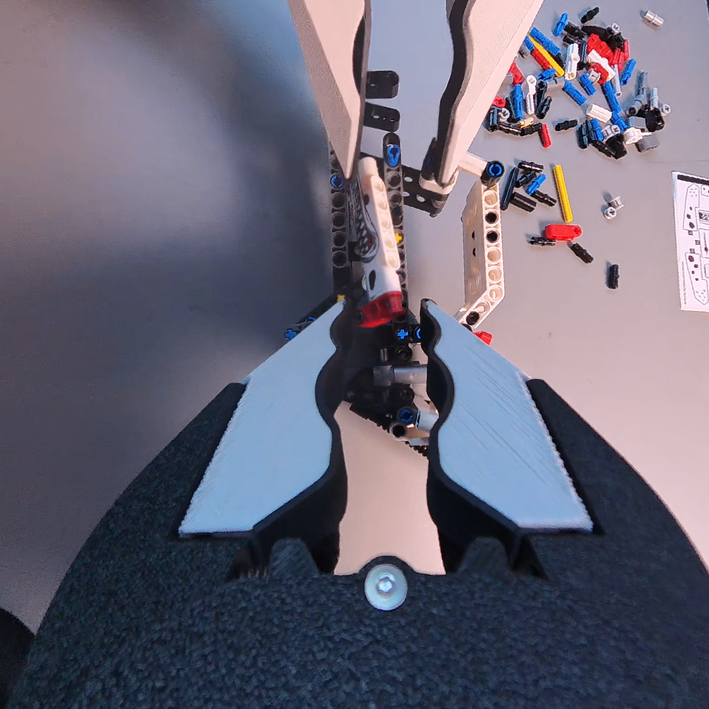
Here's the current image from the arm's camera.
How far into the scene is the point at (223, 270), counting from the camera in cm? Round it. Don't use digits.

twenty centimetres

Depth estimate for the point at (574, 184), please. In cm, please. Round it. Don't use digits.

twenty-four centimetres

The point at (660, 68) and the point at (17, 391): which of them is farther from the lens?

the point at (660, 68)

